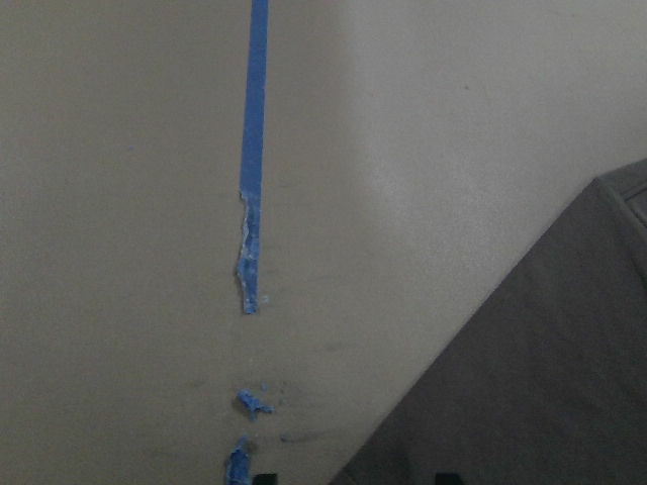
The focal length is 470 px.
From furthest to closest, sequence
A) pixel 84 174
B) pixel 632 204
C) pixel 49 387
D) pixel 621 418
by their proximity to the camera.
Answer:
1. pixel 632 204
2. pixel 84 174
3. pixel 621 418
4. pixel 49 387

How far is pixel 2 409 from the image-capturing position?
0.16 m

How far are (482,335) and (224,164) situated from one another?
0.14 m

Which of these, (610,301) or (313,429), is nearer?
(313,429)

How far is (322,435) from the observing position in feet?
0.55

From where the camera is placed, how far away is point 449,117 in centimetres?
25.8

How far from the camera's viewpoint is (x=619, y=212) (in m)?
0.24

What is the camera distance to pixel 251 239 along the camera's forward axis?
204 mm

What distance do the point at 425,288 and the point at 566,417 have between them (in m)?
0.07

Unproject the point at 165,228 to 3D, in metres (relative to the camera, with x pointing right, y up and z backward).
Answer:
(-0.068, 0.007, -0.202)

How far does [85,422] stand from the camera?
0.529 ft

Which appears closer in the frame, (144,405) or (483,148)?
(144,405)

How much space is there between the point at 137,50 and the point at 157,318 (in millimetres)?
156

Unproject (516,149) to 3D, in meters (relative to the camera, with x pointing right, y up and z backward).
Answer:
(0.103, 0.052, -0.253)

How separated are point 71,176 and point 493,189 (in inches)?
7.87

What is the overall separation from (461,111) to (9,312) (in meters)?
0.23

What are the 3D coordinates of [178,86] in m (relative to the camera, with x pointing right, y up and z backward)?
(-0.075, 0.082, -0.244)

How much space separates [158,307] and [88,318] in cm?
2.5

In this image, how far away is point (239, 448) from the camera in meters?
0.16

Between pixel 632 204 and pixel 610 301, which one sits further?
pixel 632 204

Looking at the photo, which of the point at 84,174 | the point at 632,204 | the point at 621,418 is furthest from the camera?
the point at 632,204

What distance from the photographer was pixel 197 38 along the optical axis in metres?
0.26

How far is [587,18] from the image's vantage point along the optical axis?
0.33 metres
